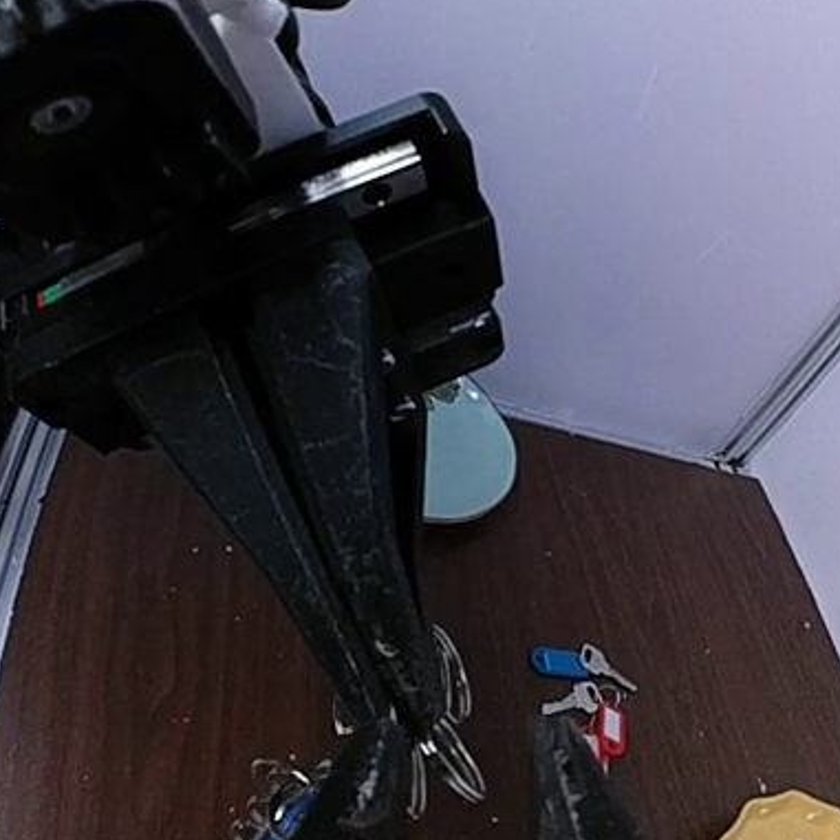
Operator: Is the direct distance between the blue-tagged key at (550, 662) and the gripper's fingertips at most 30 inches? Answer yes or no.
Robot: yes
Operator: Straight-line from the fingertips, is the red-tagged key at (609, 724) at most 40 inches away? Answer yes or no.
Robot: yes
